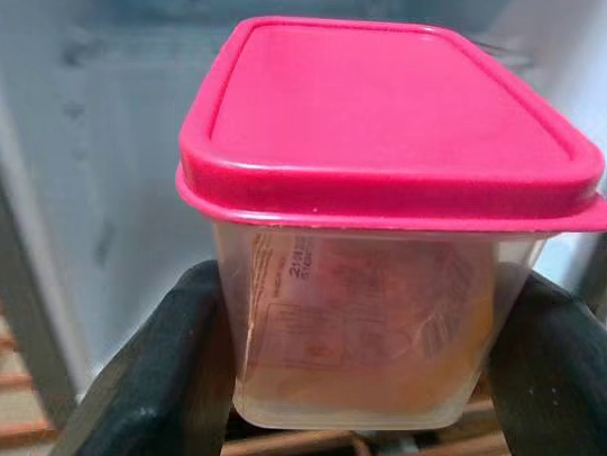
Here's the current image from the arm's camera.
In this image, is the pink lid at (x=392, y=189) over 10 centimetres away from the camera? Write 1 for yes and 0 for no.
0

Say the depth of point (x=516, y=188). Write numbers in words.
Six centimetres

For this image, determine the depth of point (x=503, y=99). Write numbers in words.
Nine centimetres

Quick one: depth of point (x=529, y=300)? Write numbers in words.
Eight centimetres

